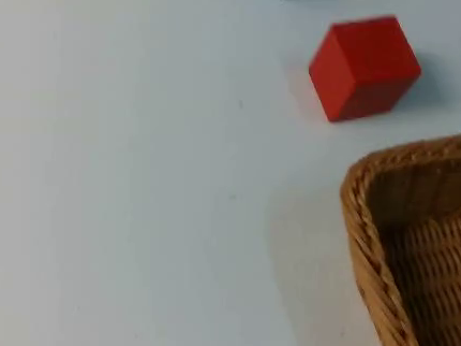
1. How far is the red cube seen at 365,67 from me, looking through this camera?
Roughly 44.0cm
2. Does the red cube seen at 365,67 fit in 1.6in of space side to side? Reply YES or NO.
NO
